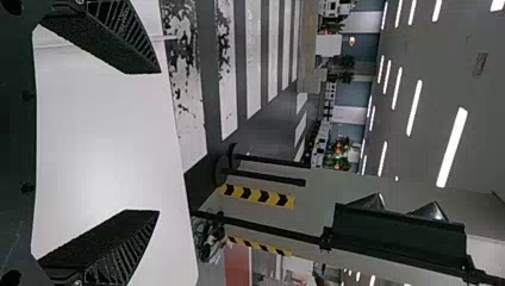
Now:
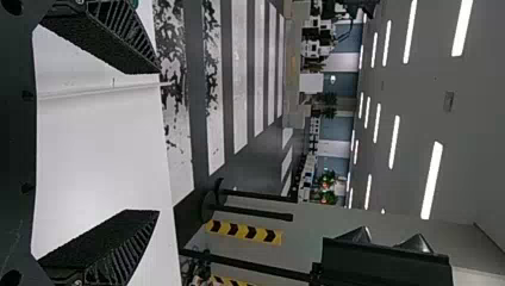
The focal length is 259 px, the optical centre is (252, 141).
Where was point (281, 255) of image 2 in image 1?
[293, 218]
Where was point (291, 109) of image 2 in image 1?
[306, 73]
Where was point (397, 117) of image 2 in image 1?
[419, 82]
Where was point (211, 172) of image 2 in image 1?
[224, 136]
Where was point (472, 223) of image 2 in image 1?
[490, 192]
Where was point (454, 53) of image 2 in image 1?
[493, 7]
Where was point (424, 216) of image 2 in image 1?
[440, 184]
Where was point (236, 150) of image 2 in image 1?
[249, 115]
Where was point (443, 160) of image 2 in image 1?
[467, 127]
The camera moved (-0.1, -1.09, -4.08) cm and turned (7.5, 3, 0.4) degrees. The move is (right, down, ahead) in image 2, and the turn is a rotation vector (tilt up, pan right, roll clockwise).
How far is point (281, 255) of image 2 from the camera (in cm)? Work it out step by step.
Match in image 1: (293, 218)
Lens distortion: small
With the camera's turn undone = (293, 218) rotated by (-7.5, -3, -0.4) degrees = (282, 256)
Disparity in x = 282 − 281 = 1 px, too small to triangulate
Depth by eye ≈ 255.6 cm
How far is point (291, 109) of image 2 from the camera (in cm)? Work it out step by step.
Match in image 1: (306, 73)
Lens distortion: small
With the camera's turn undone = (306, 73) rotated by (-7.5, -3, -0.4) degrees = (290, 108)
Disparity in x = 290 − 291 = -1 px, too small to triangulate
Depth by eye ≈ 708.1 cm
